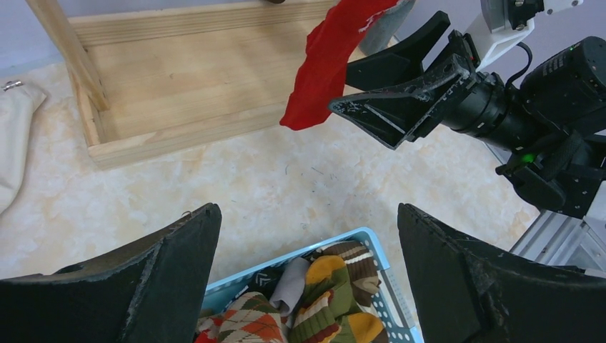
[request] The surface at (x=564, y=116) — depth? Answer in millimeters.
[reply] 259
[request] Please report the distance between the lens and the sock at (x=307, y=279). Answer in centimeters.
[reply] 38.5
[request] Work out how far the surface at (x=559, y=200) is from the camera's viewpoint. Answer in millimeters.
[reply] 289
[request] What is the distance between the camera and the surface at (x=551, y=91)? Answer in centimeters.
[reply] 25.3
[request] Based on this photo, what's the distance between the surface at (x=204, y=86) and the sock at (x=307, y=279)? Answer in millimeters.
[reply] 367
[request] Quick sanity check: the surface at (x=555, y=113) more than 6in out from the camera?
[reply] Yes
